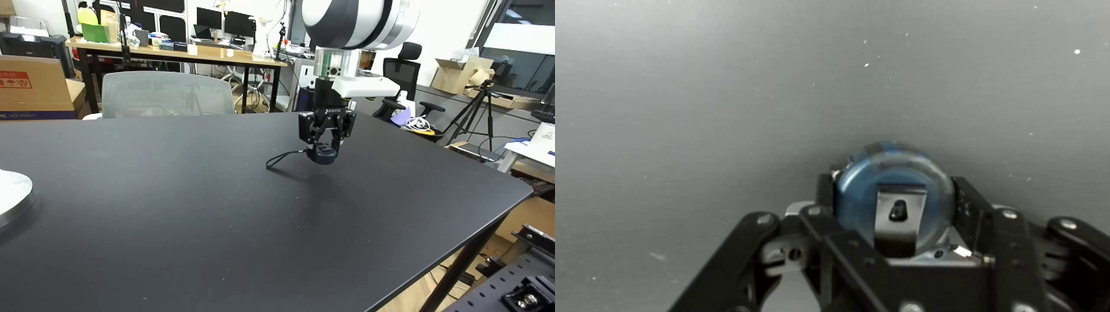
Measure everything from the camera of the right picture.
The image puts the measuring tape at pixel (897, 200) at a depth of fifteen centimetres.
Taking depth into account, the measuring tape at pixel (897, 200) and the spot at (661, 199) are sixteen centimetres apart.
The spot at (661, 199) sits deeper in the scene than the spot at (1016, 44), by three centimetres.
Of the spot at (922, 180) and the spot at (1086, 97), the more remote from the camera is the spot at (1086, 97).
